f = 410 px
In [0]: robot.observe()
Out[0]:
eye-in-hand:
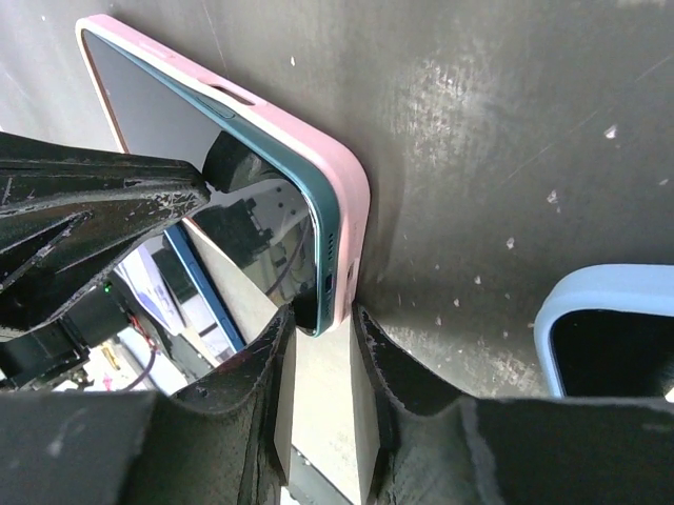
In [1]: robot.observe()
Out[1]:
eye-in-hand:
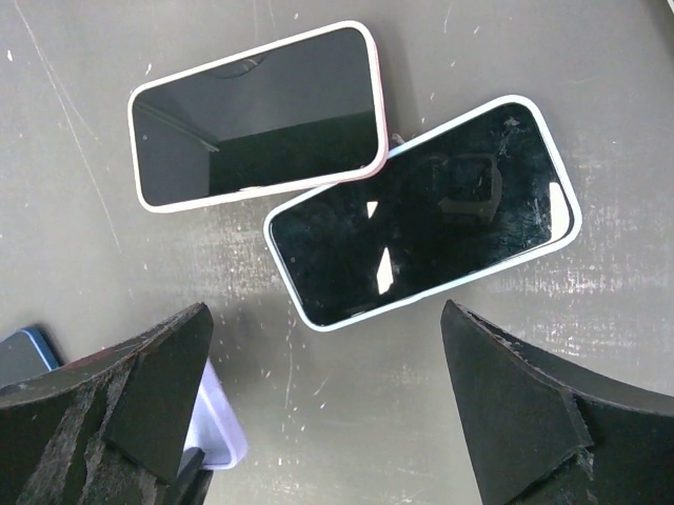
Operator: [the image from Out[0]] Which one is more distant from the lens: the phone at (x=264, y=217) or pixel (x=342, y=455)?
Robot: pixel (x=342, y=455)
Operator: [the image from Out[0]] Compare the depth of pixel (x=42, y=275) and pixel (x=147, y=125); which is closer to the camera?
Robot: pixel (x=42, y=275)
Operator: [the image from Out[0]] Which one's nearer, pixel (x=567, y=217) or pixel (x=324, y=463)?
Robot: pixel (x=567, y=217)
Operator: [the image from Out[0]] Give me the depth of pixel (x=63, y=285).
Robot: 5.7 in
